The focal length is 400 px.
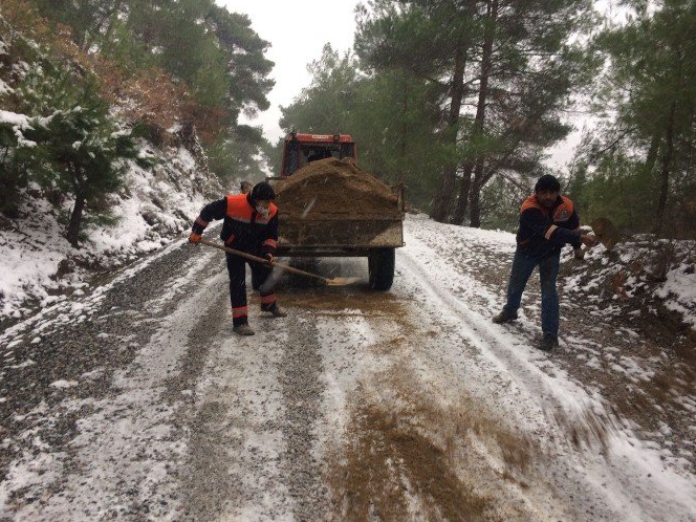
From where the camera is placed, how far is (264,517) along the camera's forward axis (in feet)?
6.59

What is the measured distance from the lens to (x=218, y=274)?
6.07 metres

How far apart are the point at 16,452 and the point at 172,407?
0.86 metres

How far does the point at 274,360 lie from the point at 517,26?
1228cm

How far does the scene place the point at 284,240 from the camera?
479cm

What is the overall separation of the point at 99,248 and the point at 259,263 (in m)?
3.48

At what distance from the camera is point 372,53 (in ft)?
40.4

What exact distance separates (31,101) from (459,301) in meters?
6.52

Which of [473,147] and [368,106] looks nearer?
[473,147]

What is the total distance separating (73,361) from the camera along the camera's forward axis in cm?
335

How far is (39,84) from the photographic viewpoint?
576cm

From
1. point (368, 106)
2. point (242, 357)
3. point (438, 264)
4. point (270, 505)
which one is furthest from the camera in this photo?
point (368, 106)

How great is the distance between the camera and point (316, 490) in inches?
85.6

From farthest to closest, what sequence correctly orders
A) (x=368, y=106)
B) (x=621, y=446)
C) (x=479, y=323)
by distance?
(x=368, y=106)
(x=479, y=323)
(x=621, y=446)

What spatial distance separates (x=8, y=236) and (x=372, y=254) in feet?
15.2

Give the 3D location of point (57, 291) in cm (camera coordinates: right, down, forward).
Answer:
(-358, 38, 490)

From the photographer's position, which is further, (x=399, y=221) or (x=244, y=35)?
(x=244, y=35)

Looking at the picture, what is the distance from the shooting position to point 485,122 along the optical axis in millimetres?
12587

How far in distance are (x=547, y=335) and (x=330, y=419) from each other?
241cm

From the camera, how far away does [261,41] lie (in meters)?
29.4

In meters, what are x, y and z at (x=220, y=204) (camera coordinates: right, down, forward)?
(-1.28, -0.56, 4.01)

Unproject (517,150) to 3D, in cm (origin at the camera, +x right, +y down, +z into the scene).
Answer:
(543, -355, 1280)

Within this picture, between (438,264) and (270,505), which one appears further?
(438,264)
